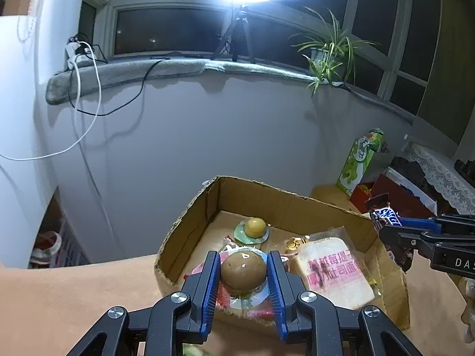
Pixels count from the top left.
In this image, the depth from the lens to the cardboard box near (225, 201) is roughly 30.2 cm.
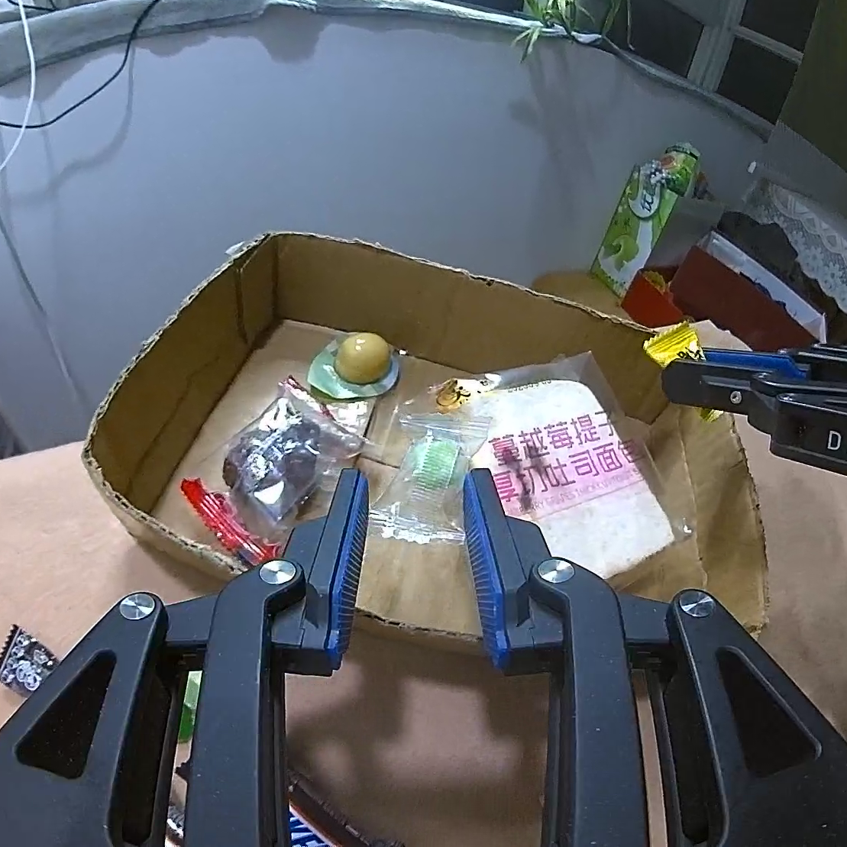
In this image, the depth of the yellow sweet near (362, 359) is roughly 23.9 cm.
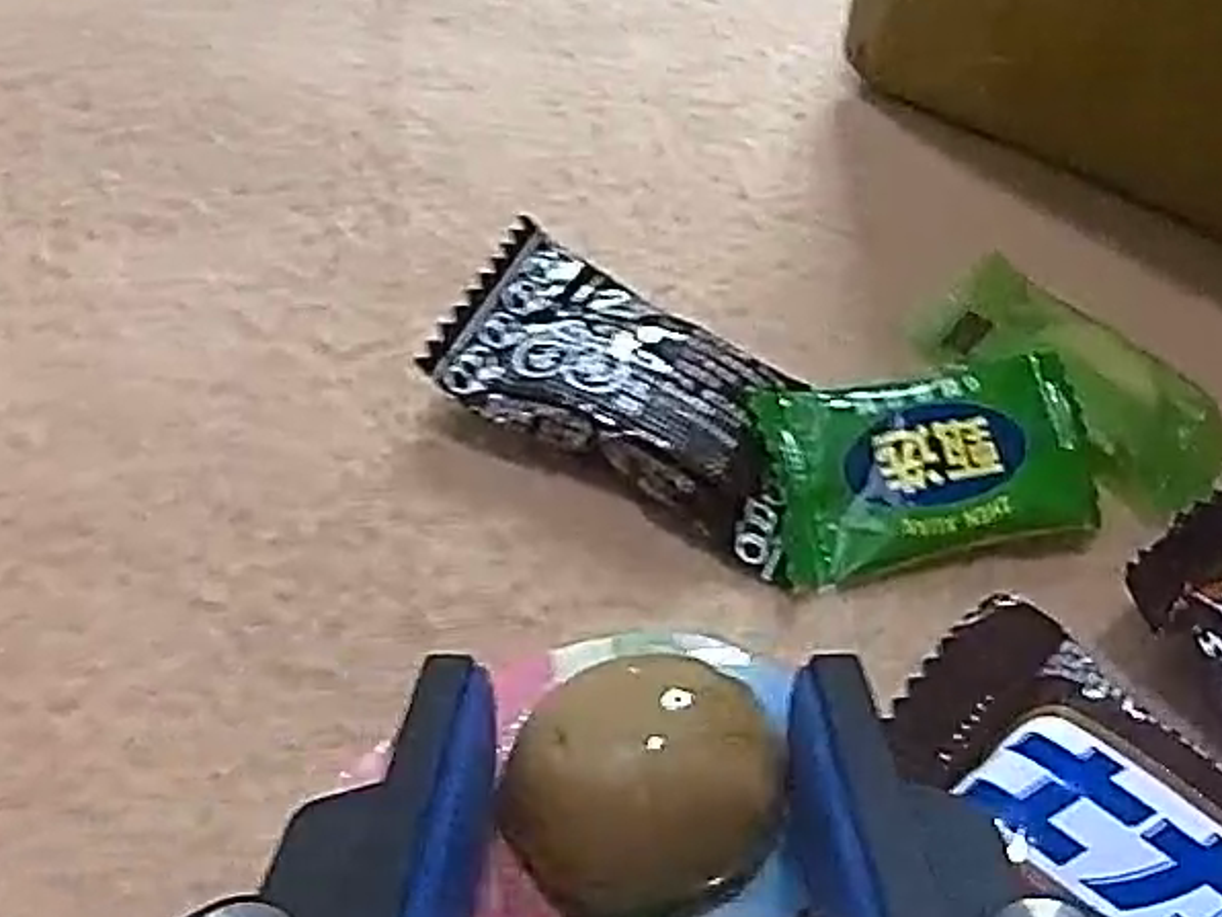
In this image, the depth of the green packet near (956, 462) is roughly 15.2 cm.
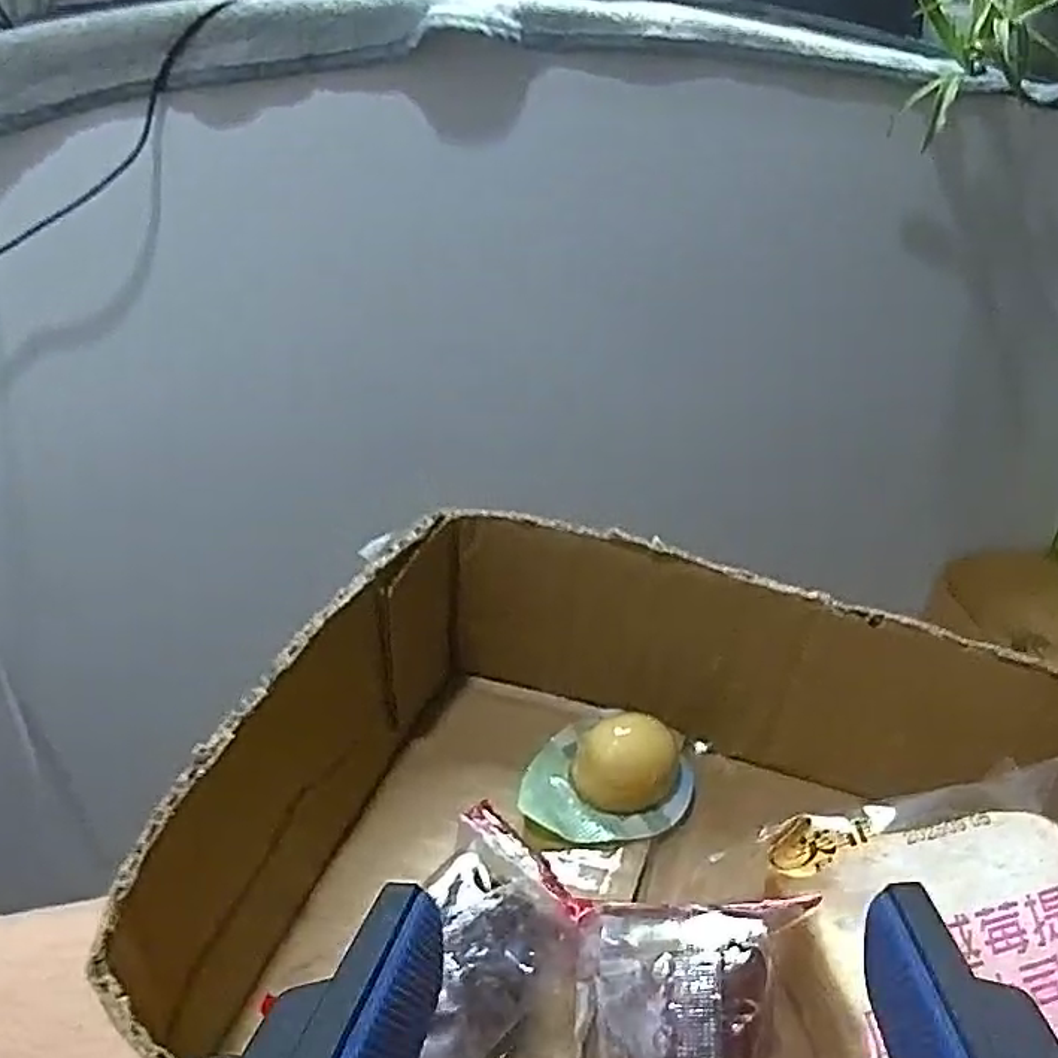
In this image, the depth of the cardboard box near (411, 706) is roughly 25.8 cm.
